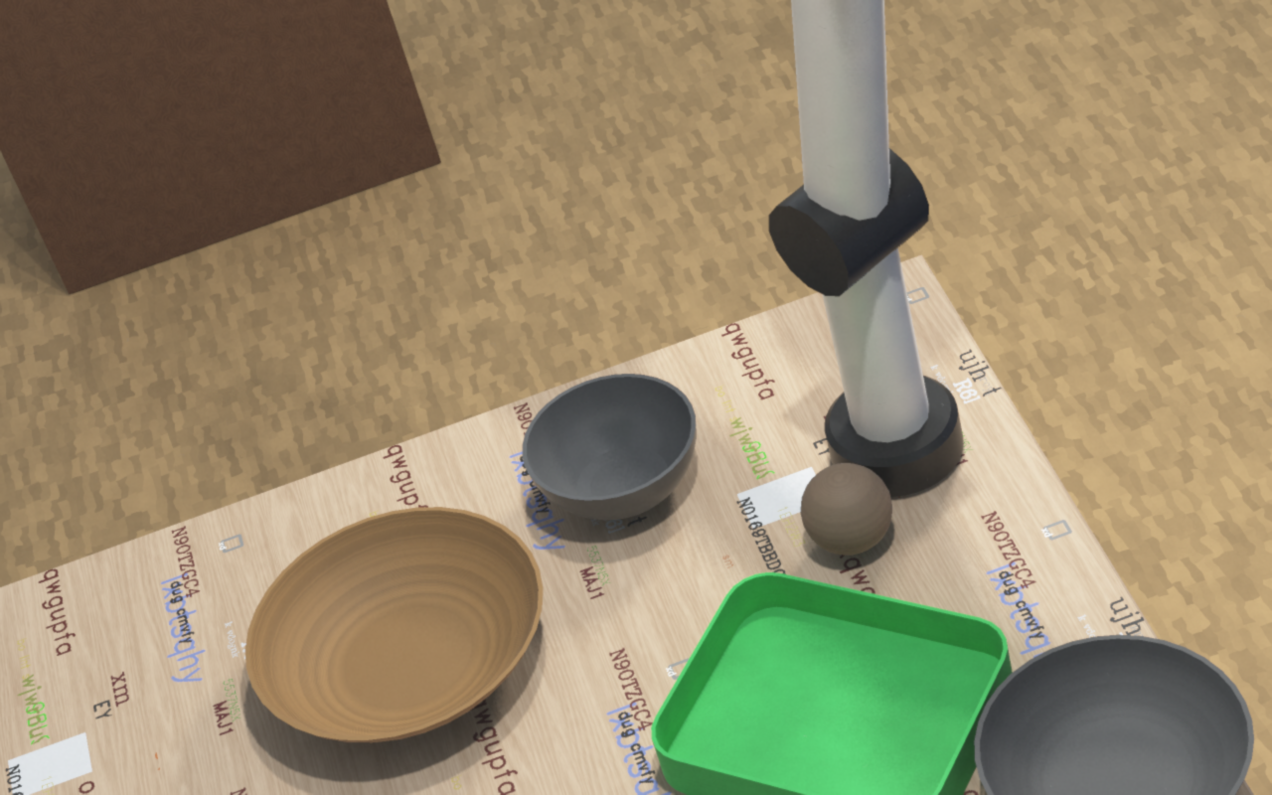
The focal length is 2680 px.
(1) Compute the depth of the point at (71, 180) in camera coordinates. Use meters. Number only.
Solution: 3.29
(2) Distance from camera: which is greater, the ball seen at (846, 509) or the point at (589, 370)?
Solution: point at (589, 370)
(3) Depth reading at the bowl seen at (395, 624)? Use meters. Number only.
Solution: 1.70
